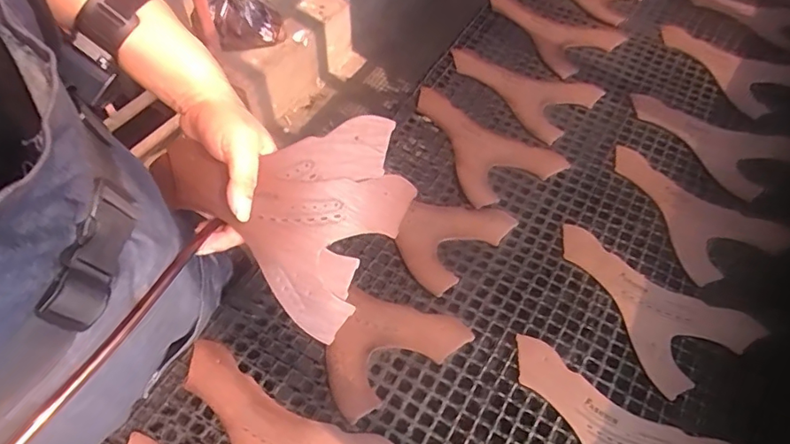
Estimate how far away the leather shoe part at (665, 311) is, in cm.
62.3
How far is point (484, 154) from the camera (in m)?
0.75
